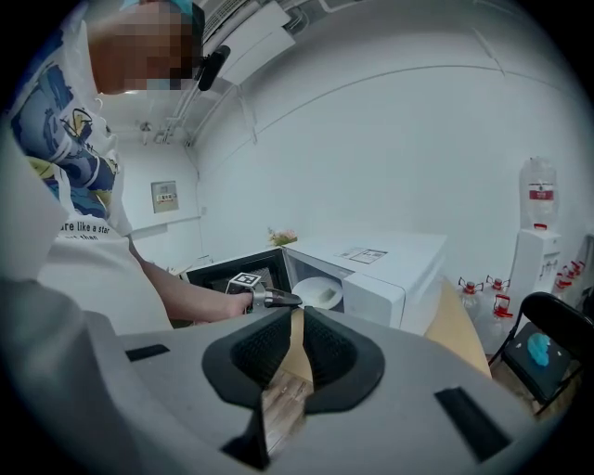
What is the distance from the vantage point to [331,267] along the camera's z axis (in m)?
0.271

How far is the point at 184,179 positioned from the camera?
6.860 ft

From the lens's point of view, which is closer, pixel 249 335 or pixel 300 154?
pixel 249 335

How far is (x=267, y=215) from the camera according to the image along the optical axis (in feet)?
4.736

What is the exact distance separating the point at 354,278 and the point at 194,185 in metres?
3.106

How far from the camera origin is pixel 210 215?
2.147 metres

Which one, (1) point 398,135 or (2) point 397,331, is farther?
(1) point 398,135

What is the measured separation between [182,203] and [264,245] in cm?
194.0

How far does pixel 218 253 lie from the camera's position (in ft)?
7.146

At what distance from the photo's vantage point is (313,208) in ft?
3.796

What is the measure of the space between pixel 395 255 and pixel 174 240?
2.900m

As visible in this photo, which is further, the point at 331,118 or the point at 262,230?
the point at 262,230

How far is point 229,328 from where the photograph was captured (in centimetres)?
6.7

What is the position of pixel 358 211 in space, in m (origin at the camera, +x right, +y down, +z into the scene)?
(0.446, -0.182, 0.969)

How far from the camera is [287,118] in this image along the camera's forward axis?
3.665ft

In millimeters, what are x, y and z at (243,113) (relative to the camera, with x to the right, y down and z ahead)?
(-691, -1580, 1386)

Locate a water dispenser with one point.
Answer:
(535, 241)

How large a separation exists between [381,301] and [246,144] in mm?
1904
